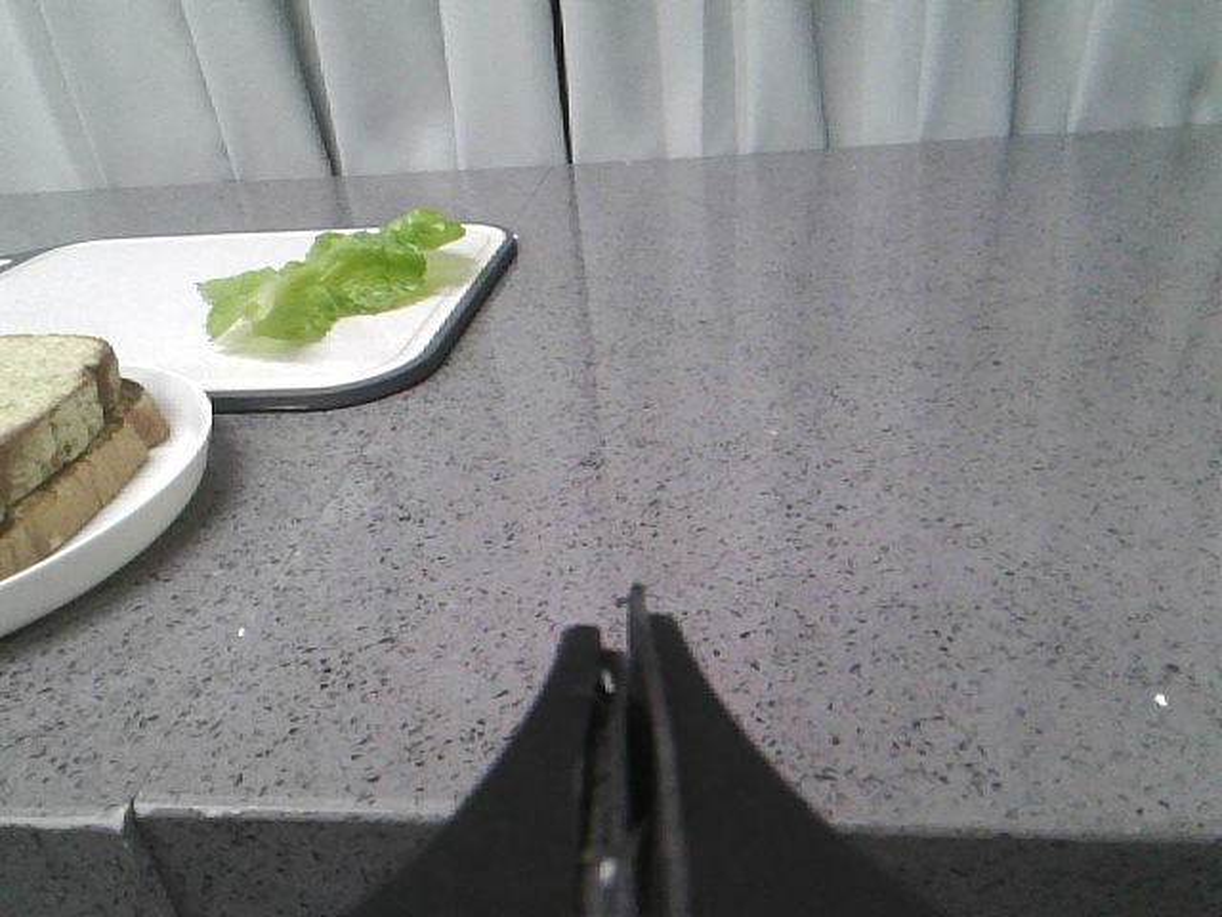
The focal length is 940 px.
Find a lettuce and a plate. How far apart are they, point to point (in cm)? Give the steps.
Lettuce: at (354, 272), depth ≈ 47.0 cm
Plate: at (128, 524), depth ≈ 27.5 cm
Offset across the image ≈ 10.8 cm
Depth offset = 47.0 − 27.5 = 19.5 cm
Distance = √(offset across the image² + depth offset²) = √(10.8² + 19.5²) = 22.3 cm
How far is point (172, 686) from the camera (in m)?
0.240
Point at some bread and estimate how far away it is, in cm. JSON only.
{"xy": [83, 482], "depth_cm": 30.5}
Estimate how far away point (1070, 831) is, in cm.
18.3
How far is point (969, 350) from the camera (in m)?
0.383
